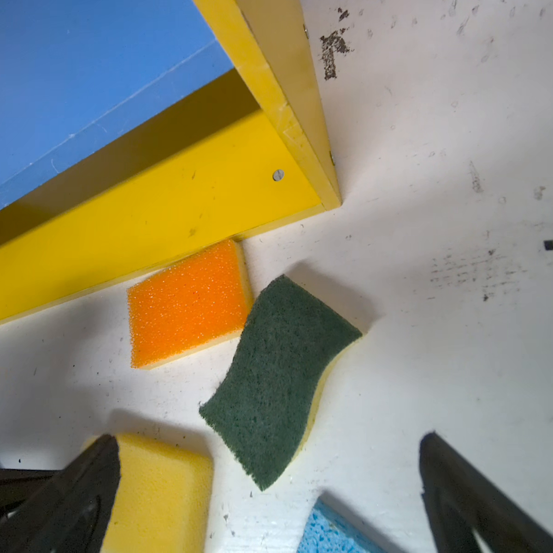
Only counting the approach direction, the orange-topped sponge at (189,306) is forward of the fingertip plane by 6 inches.
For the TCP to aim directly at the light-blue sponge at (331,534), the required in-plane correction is 1 inch to the right and 4 inches down.
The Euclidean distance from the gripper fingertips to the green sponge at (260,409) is 4 inches.
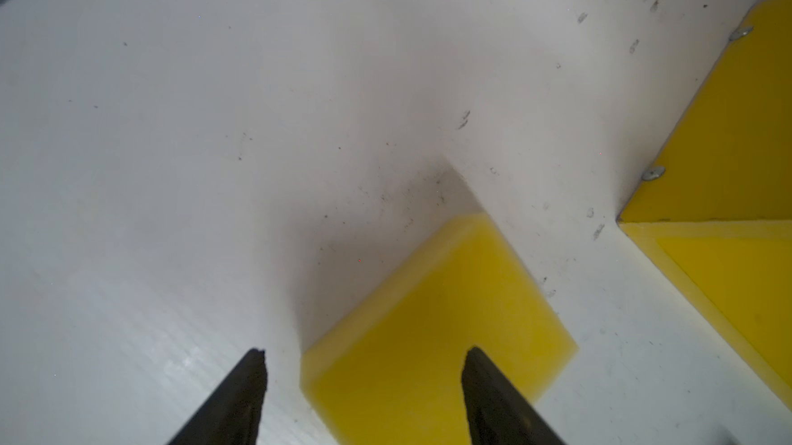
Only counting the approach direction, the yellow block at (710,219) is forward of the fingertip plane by 2 inches.
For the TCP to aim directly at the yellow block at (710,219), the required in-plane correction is 6 inches to the right and 1 inch up.
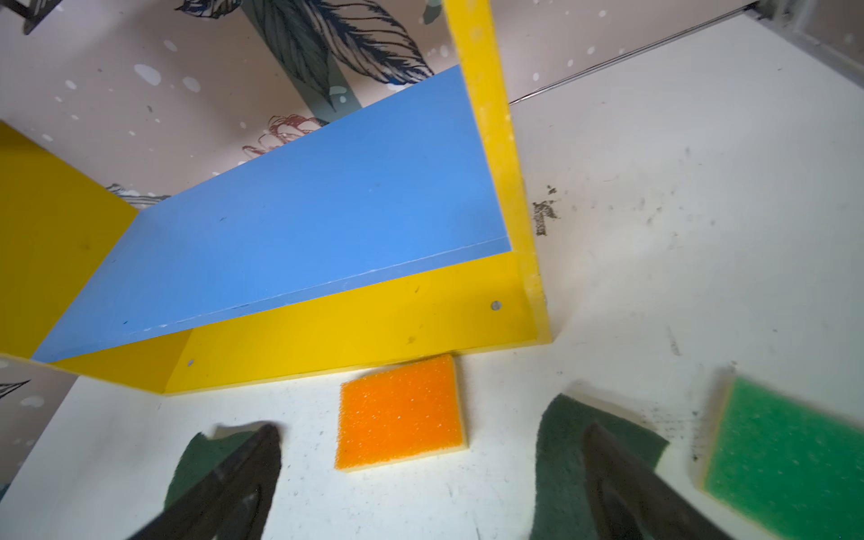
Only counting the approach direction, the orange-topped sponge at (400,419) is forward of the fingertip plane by 5 inches.
